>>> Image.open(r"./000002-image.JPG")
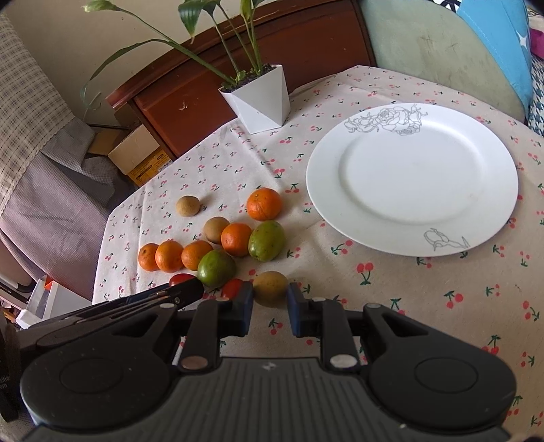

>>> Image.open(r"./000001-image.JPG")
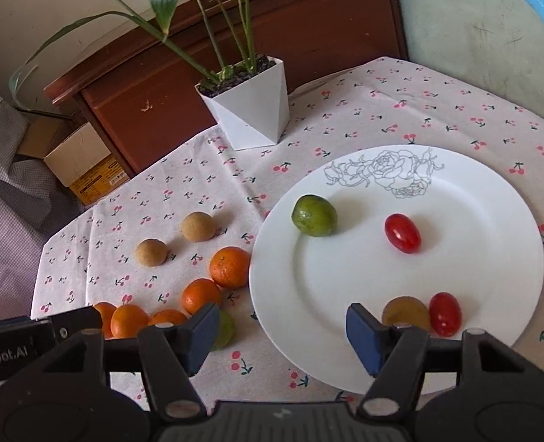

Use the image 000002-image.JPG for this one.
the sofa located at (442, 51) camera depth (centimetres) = 24.1
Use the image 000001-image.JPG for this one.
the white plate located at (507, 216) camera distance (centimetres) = 19.0
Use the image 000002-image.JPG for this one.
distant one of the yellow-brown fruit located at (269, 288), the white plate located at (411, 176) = white plate
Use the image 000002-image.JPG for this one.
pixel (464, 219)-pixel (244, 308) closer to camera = pixel (244, 308)
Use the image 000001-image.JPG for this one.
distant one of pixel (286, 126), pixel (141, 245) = pixel (286, 126)
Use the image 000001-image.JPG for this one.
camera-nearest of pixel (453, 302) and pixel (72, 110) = pixel (453, 302)
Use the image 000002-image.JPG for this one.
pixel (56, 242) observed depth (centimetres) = 42.6
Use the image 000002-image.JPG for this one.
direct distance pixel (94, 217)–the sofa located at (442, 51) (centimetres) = 72.4
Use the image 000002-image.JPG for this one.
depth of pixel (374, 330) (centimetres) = 7.3
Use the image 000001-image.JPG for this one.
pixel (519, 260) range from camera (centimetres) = 16.8
